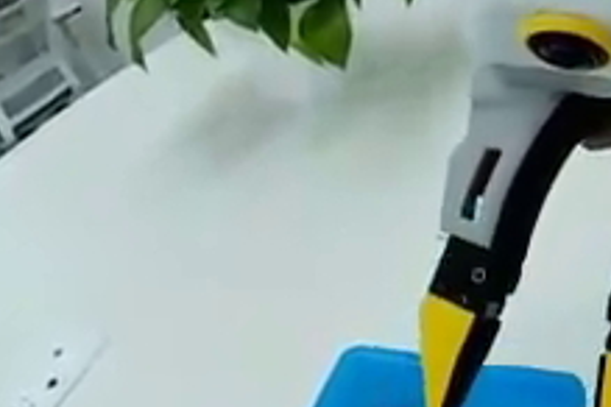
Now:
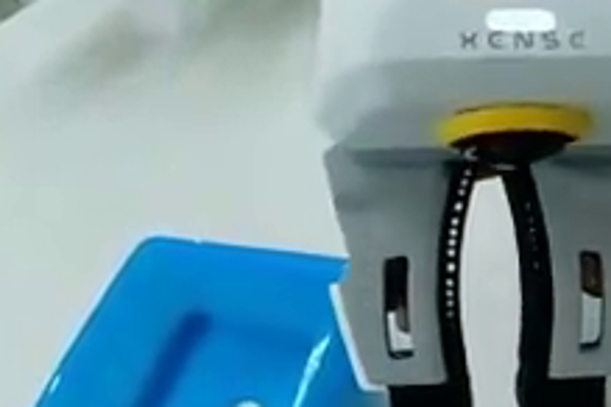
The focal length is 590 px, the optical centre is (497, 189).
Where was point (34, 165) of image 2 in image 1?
[179, 241]
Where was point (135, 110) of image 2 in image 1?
[283, 186]
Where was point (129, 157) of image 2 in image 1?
[287, 238]
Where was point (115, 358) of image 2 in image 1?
out of view
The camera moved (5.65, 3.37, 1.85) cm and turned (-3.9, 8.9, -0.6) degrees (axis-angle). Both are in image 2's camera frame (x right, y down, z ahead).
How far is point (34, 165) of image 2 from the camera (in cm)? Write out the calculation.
Same point in image 1: (179, 241)
Lens distortion: too large to triangulate
Depth by eye ≈ 40.4 cm
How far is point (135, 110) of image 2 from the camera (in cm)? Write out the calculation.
Same point in image 1: (283, 186)
Lens distortion: too large to triangulate
Depth by eye ≈ 46.7 cm
